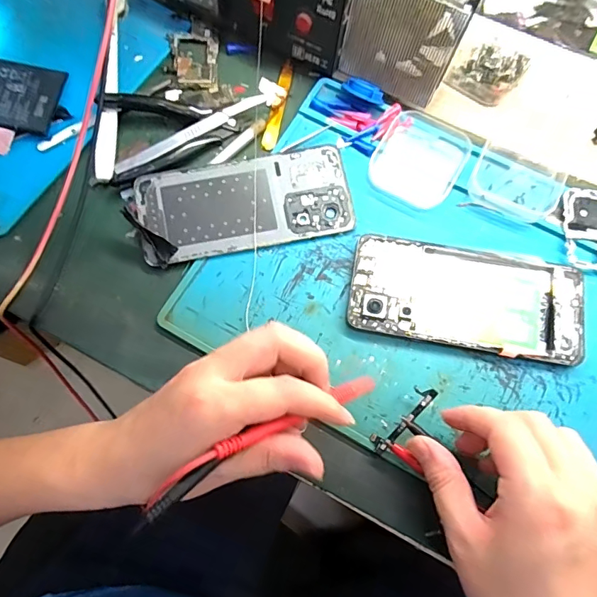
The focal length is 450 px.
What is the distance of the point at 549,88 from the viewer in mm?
401

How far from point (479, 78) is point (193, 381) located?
340 millimetres

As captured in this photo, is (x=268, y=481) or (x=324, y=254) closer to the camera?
(x=324, y=254)

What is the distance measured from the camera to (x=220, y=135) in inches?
14.29

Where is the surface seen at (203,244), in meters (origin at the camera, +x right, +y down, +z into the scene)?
(-0.070, -0.038, 0.330)

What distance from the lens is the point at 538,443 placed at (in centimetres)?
23.7

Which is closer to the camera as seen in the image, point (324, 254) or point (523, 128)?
point (324, 254)

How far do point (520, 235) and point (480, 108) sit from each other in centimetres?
12.2

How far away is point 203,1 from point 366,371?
1.035 feet

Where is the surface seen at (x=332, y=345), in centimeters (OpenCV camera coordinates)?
(2.3, 3.3, 31.3)

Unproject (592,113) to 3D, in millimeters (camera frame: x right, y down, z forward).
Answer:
(237, -148, 395)

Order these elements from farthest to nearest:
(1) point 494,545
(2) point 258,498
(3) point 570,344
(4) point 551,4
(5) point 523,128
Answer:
(2) point 258,498 → (4) point 551,4 → (5) point 523,128 → (3) point 570,344 → (1) point 494,545

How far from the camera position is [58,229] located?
318 mm

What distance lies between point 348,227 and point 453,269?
0.081 meters

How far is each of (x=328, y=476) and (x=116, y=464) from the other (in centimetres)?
13.1

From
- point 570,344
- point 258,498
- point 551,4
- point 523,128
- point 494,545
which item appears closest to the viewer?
point 494,545

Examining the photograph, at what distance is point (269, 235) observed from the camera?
336 millimetres

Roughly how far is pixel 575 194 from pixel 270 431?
11.53 inches

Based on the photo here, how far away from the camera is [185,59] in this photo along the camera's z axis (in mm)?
388

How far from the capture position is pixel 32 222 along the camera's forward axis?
332 millimetres

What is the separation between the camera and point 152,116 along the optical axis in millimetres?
372

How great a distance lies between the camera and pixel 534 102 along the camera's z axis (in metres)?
0.399

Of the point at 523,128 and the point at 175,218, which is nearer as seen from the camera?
the point at 175,218
